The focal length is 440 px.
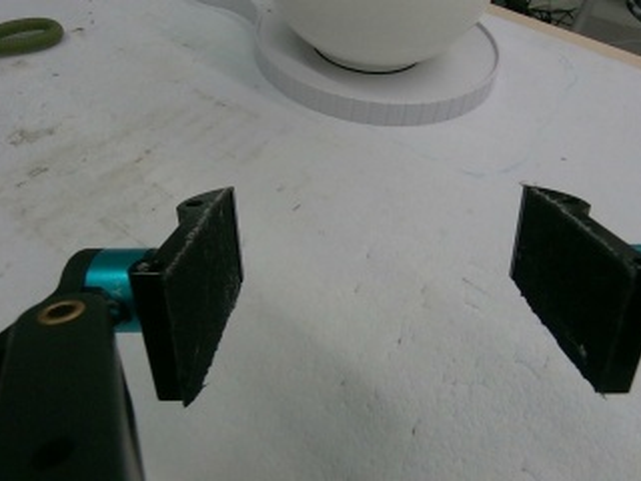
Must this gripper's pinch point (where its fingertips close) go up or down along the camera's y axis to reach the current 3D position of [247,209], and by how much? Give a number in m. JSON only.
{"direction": "up", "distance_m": 0.021}

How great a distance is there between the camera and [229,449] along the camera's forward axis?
0.141 meters

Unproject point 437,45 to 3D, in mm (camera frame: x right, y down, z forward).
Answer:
(66, -110, 241)

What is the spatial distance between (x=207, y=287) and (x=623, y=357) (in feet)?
0.267

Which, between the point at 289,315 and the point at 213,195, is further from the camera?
the point at 289,315

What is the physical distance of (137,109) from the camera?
25.2 cm

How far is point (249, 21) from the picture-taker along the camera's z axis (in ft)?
1.070

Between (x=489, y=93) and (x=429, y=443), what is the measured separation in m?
0.226

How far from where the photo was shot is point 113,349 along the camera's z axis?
0.063m

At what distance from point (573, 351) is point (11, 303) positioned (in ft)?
0.622

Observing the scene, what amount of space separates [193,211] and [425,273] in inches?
4.65

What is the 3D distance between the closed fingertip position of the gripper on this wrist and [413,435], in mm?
70

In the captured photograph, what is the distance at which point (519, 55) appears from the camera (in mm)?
316

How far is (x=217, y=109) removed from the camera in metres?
0.255

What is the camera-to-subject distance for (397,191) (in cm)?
21.9

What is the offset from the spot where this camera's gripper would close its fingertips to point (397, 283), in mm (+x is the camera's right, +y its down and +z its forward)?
(18, 12, 72)

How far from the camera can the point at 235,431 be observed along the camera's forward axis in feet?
0.473

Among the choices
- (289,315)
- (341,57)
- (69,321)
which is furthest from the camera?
(341,57)

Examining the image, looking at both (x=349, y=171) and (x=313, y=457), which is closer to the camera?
(x=313, y=457)

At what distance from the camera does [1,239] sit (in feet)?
0.624

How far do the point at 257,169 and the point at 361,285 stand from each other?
85 millimetres

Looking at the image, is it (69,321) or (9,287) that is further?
(9,287)

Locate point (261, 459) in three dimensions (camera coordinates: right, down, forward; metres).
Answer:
(-0.019, 0.070, 0.139)

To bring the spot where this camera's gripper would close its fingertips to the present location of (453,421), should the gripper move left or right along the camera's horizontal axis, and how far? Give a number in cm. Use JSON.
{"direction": "right", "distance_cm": 3.2}

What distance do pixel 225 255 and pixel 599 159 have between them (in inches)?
9.30

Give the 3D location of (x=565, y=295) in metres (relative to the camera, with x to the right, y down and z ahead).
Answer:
(0.053, 0.012, 0.090)

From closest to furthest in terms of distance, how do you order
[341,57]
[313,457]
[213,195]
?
[213,195], [313,457], [341,57]
